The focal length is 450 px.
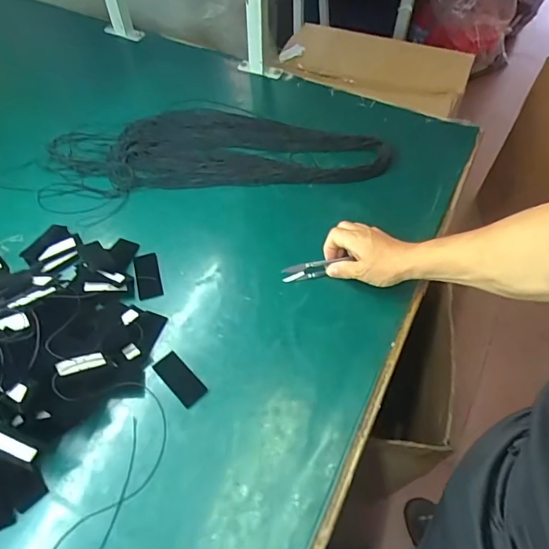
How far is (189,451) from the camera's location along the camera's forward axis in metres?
0.527

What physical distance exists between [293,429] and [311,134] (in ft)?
1.664

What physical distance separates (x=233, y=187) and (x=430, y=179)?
1.072 ft

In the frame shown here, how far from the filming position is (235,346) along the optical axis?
59.5 cm

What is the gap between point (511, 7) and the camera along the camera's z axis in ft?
6.178

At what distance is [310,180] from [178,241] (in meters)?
0.237

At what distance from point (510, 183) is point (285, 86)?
0.970 meters

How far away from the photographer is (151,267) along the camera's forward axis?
2.142ft

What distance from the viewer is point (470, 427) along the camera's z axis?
4.417ft

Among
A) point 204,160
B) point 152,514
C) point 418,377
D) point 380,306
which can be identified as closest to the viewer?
point 152,514

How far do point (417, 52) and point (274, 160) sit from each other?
36.22 inches

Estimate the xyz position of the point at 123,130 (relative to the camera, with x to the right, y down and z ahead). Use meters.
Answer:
(-0.265, -0.254, 0.797)

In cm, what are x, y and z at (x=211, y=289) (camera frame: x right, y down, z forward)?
(-8.9, 2.2, 63.6)

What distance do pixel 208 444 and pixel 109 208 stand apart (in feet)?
1.310

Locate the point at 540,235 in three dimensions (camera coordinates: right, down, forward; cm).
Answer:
(25.6, -3.7, 43.6)

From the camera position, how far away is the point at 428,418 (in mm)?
1118

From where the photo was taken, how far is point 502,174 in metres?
1.476

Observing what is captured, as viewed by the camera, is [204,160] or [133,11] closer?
[204,160]

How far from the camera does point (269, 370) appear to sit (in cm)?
57.9

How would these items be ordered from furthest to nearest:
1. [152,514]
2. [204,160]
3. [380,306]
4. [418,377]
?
[418,377] → [204,160] → [380,306] → [152,514]

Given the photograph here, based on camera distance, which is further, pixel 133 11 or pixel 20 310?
pixel 133 11

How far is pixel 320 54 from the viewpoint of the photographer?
1244 millimetres

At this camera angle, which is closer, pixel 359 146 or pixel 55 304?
pixel 55 304
